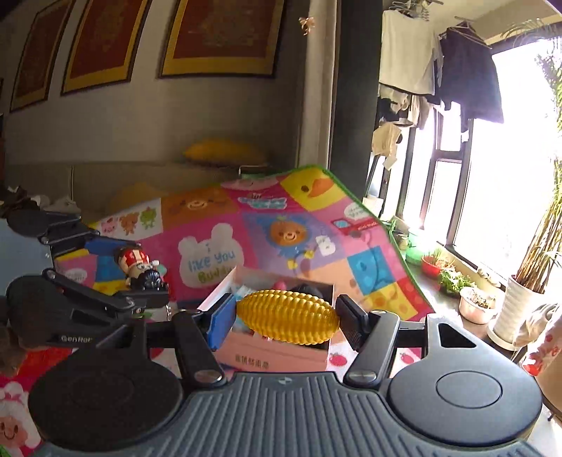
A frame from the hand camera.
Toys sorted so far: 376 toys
<question>Does the gap between the lens and the cardboard box near x=274, y=352 exceed 200 millimeters? Yes or no?</question>
<answer>yes</answer>
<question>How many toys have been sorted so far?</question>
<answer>376 toys</answer>
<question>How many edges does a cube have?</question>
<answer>12 edges</answer>
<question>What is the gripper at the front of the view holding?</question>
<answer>A bumpy yellow object like corn</answer>
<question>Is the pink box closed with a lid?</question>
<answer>No, the box is open at the top.</answer>
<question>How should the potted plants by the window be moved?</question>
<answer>Keep them upright, holding the pots</answer>
